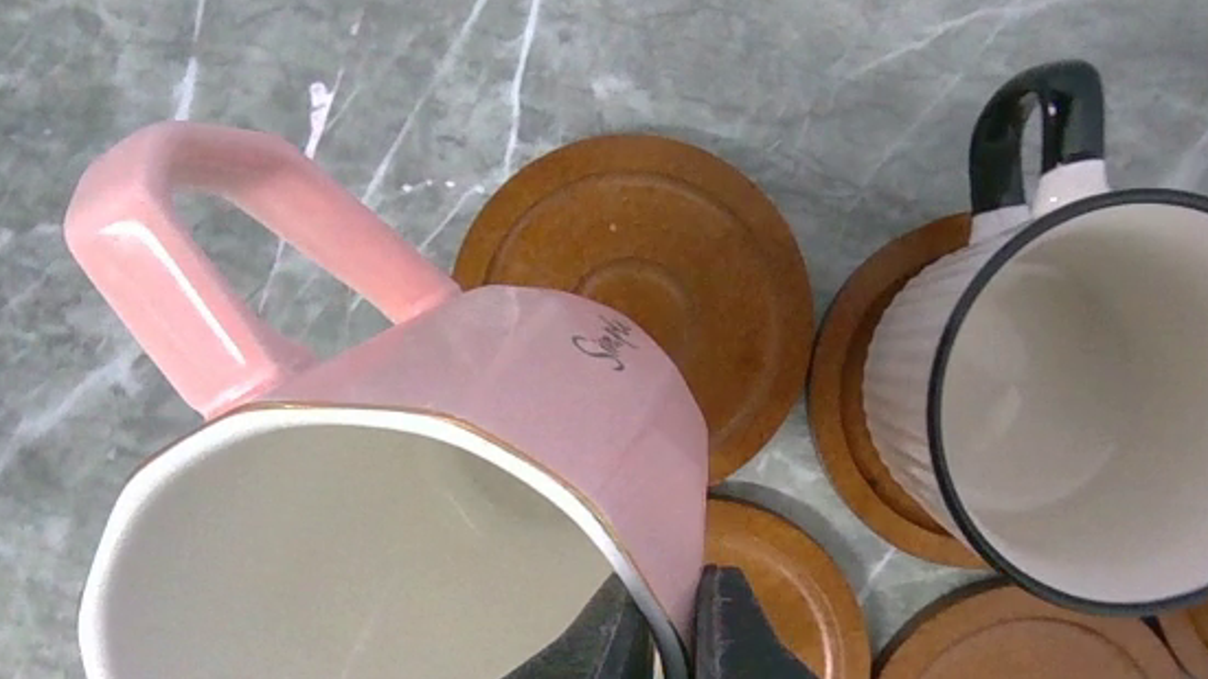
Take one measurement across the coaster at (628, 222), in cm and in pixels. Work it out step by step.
True size ~ 10.3 cm
Edges: (524, 168), (800, 385)
Size in the image = sqrt((800 - 524)**2 + (385 - 168)**2) = 351 px
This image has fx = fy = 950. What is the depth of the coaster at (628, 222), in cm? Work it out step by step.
Distance = focal length * true size / size in the image = 950 * 10.3 / 351 = 27.9 cm
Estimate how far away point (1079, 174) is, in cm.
20.1
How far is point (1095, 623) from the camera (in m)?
0.301
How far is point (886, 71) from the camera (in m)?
0.288
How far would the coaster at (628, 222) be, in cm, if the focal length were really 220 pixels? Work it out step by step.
Distance = focal length * true size / size in the image = 220 * 10.3 / 351 = 6.5 cm
